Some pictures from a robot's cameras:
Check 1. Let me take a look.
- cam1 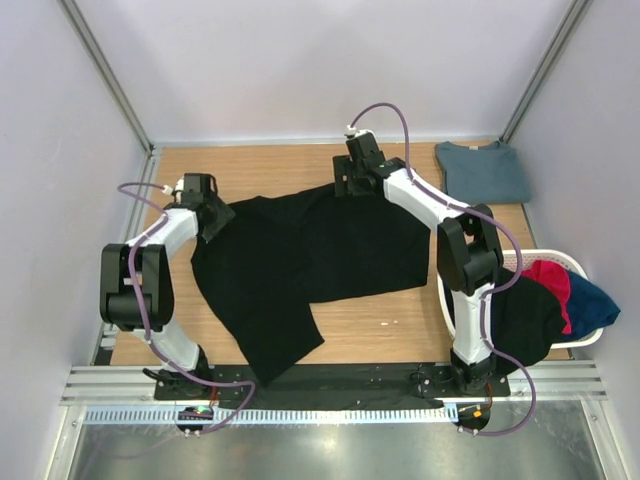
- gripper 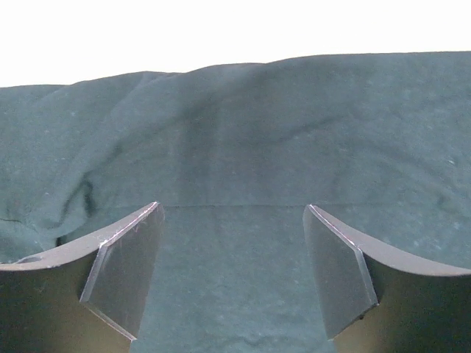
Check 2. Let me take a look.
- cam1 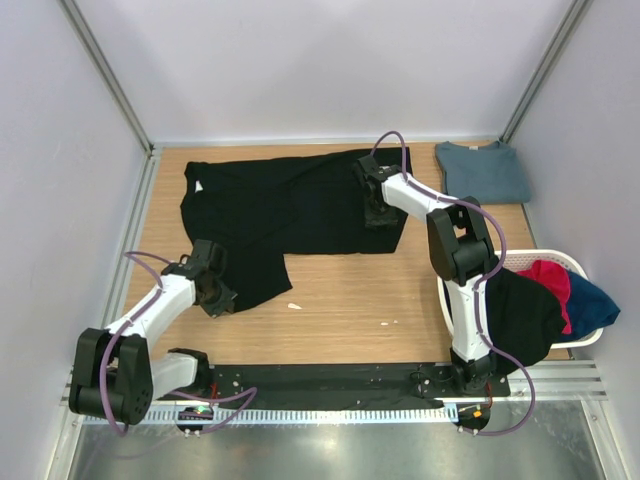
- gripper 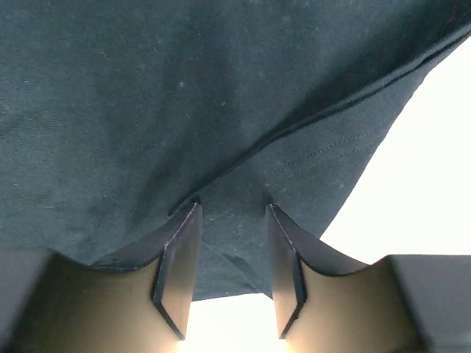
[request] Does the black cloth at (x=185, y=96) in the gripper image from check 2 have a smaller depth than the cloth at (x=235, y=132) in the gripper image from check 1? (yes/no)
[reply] yes
